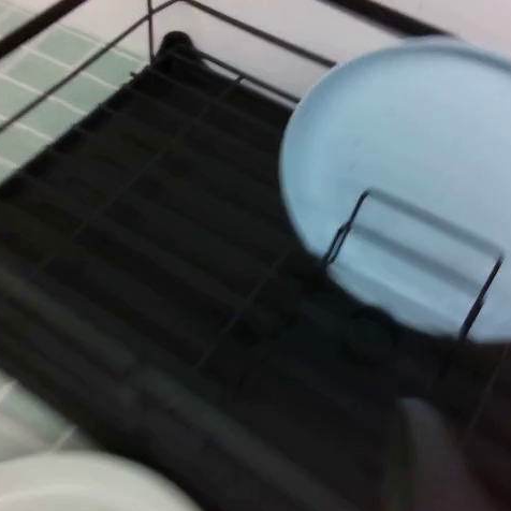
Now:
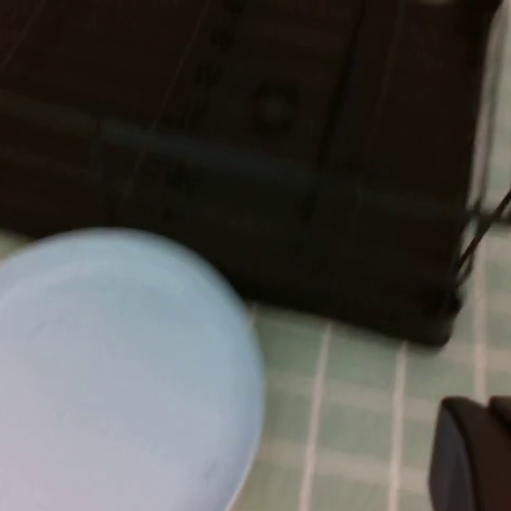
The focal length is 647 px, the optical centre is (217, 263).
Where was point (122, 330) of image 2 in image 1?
out of view
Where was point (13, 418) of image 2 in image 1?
out of view
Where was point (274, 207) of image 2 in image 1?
[353, 430]
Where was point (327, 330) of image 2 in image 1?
out of view
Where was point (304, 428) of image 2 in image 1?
out of view
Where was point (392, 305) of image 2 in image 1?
out of view
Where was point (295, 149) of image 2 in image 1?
[396, 363]
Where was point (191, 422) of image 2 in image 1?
out of view
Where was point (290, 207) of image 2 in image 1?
[372, 436]
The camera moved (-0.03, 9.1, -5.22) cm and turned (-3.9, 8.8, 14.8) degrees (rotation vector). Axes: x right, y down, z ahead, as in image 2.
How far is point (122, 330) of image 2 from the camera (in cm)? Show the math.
Match in image 1: out of view, so can't triangulate
Depth ≈ 37.1 cm
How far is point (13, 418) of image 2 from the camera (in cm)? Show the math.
Match in image 1: out of view, so can't triangulate
Depth ≈ 34.3 cm
